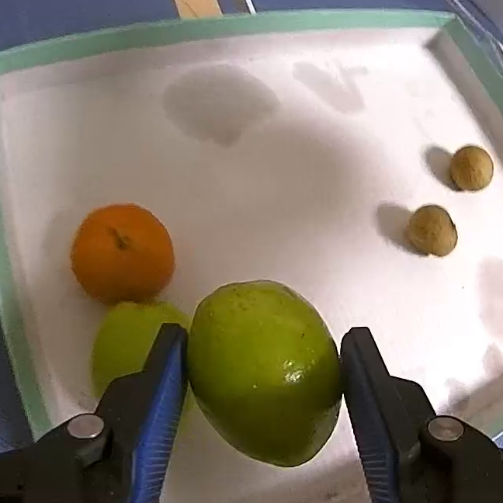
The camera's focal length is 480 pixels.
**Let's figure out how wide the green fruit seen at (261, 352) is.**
3.6 cm

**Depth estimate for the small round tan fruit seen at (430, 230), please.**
21.5 cm

